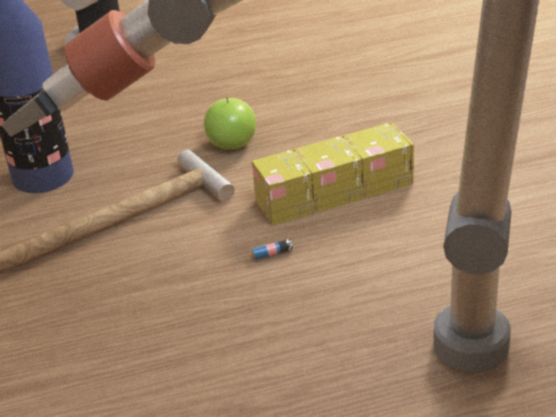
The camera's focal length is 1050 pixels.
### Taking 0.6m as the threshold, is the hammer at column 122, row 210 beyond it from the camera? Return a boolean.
True

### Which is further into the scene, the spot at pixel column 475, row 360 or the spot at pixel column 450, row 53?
The spot at pixel column 450, row 53

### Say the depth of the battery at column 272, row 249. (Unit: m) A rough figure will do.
Approximately 1.3m

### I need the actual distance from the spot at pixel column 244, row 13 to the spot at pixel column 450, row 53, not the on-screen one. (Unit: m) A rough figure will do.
Approximately 0.4m

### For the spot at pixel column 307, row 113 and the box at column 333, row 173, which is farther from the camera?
The spot at pixel column 307, row 113

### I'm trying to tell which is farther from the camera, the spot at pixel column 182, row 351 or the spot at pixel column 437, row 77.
The spot at pixel column 437, row 77

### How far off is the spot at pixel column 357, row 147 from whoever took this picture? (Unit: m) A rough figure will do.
Approximately 1.4m

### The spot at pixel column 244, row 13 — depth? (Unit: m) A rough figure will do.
Approximately 1.9m

